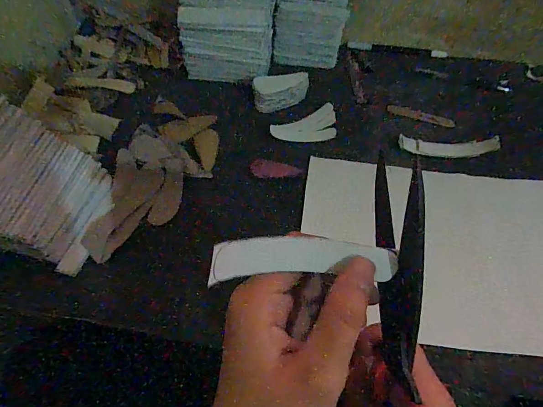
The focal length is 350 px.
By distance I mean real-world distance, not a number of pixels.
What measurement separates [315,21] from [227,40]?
0.397 feet

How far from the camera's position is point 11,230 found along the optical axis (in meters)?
0.315

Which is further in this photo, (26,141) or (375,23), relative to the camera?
(375,23)

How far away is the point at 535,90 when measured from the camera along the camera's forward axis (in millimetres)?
475

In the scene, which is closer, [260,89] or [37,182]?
[37,182]

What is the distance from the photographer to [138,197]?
1.270 ft

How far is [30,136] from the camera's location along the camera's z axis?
0.338 m

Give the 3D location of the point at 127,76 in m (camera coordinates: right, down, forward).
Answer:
(-0.196, -0.172, 0.478)

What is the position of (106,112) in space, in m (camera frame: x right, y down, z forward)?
(-0.209, -0.116, 0.447)

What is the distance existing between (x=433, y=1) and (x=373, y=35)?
3.43 inches

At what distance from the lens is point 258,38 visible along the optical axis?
47.4 centimetres

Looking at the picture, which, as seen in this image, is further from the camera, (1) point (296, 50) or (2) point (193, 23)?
(1) point (296, 50)

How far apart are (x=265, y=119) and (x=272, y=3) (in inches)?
5.97

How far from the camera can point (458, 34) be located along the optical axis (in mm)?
505

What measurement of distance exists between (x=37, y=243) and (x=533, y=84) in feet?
2.059

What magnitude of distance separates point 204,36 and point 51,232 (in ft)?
0.976

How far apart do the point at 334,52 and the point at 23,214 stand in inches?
16.49

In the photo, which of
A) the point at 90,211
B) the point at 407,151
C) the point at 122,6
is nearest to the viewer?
the point at 90,211

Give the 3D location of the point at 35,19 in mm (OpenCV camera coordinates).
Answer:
(-277, -216, 415)

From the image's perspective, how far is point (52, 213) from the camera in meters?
0.345

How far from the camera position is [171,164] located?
407 millimetres

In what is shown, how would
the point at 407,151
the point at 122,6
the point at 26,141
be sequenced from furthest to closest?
the point at 122,6 → the point at 407,151 → the point at 26,141

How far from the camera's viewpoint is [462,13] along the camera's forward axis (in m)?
0.493
